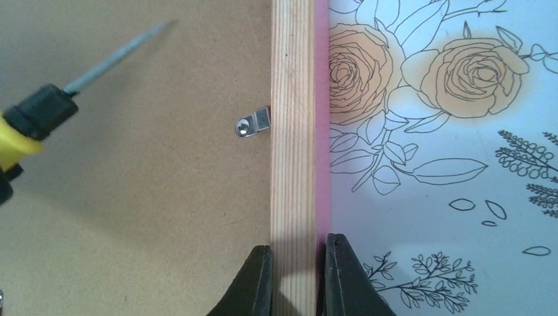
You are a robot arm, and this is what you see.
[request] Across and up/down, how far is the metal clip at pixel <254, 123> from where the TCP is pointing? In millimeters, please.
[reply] left: 12 mm, up: 40 mm
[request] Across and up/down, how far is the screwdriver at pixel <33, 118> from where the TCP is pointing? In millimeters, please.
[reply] left: 91 mm, up: 42 mm
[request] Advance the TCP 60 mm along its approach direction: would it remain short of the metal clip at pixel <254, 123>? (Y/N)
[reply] N
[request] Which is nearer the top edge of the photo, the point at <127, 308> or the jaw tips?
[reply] the jaw tips
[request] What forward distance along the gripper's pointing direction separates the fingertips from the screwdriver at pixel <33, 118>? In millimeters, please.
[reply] 23 mm
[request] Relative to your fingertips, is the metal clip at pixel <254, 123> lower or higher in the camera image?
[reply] higher
